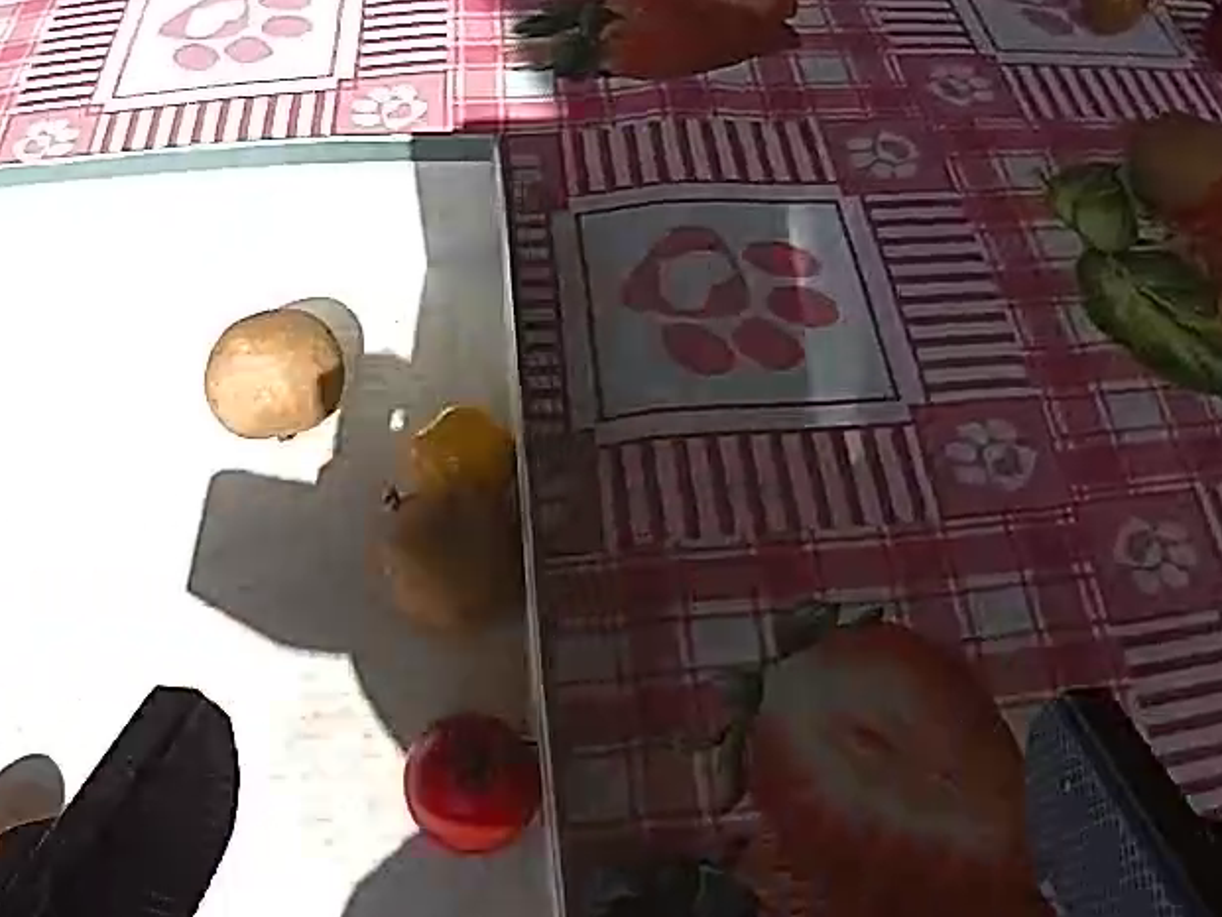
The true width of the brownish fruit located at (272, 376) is 2.8cm.
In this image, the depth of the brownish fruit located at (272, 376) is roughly 22.7cm.
